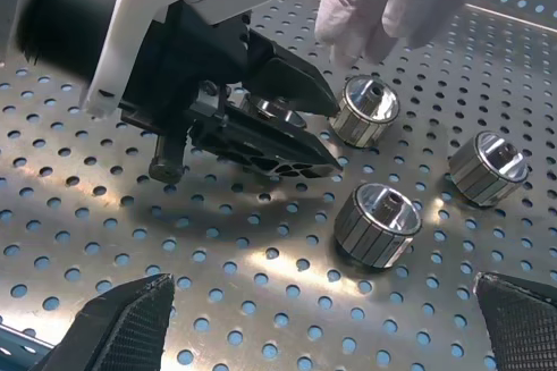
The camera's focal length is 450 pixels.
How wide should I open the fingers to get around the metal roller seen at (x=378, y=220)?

About 3.8 centimetres.

